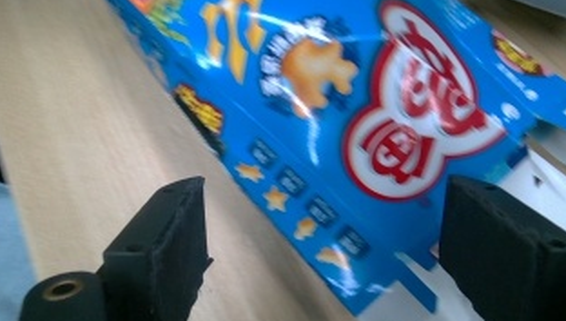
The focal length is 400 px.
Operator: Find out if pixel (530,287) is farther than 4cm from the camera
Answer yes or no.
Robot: yes
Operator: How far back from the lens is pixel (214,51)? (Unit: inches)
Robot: 4.8in
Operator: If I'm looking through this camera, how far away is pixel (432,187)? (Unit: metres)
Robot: 0.105m
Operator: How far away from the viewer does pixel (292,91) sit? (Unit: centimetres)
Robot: 11.5cm
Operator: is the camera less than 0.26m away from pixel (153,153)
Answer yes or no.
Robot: yes
